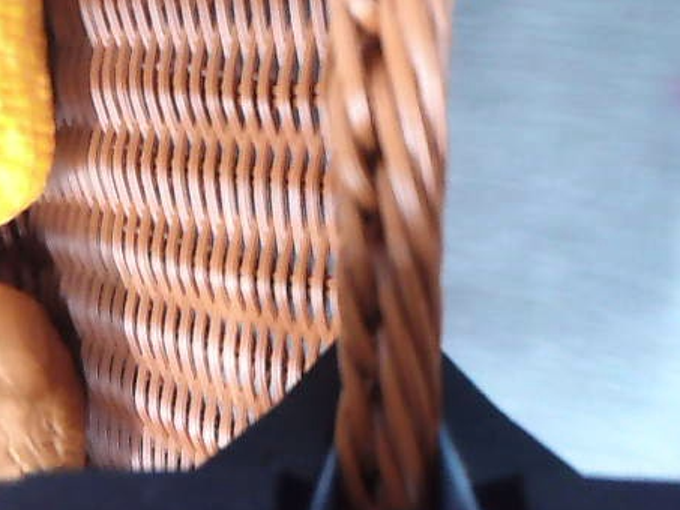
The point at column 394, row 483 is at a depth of 3.5 inches.
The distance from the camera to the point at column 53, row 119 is 8.4 inches.
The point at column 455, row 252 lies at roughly 9.0 inches from the camera.
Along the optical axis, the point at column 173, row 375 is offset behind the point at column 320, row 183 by 1.4 inches.
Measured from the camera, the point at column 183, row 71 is 7.3 inches away.
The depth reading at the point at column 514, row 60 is 8.0 inches.
